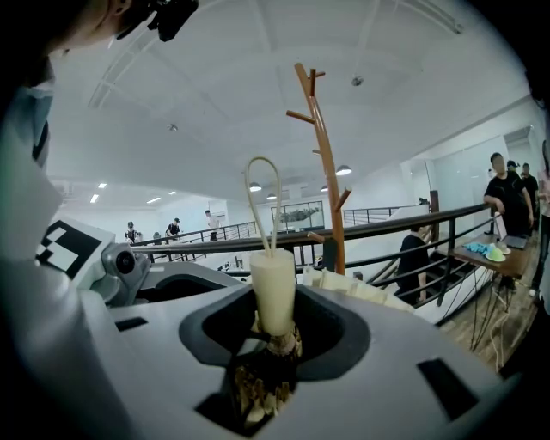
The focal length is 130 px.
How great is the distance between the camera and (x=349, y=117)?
2.494 meters

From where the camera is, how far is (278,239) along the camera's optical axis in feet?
2.423

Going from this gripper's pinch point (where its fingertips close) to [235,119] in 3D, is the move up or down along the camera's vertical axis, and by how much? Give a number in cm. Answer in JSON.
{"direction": "up", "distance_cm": 244.1}

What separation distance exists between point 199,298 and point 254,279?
0.040 metres

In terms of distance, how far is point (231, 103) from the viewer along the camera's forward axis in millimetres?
2057

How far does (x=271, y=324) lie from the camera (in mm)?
93

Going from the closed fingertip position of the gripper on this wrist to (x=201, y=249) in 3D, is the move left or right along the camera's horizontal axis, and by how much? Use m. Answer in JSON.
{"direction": "left", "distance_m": 0.511}

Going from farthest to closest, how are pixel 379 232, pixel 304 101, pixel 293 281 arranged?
pixel 304 101, pixel 379 232, pixel 293 281

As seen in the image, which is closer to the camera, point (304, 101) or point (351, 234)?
point (351, 234)

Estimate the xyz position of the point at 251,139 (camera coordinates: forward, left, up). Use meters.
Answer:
(3.315, 0.743, 2.333)

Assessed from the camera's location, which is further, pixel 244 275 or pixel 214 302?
pixel 244 275

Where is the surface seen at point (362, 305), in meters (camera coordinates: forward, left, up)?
(0.060, -0.050, -0.050)

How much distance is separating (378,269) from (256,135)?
14.203ft

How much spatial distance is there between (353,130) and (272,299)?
14.458 feet

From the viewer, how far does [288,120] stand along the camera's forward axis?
2.796 m

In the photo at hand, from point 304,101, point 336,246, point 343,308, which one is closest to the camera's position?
point 343,308

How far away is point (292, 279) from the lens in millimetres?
91

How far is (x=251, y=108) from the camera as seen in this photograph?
2.304 meters

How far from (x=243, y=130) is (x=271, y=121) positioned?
76.2 centimetres

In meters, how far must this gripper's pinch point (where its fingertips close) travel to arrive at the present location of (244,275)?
0.780

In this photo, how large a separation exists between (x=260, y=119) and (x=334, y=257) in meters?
3.504

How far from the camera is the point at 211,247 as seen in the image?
78.7 centimetres

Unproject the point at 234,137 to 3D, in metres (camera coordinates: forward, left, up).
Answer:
(3.052, 1.168, 2.275)

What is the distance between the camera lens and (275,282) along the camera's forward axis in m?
0.086

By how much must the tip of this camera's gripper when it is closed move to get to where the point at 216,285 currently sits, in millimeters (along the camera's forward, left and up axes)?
(10, 54, -13)

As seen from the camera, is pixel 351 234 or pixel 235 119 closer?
pixel 351 234
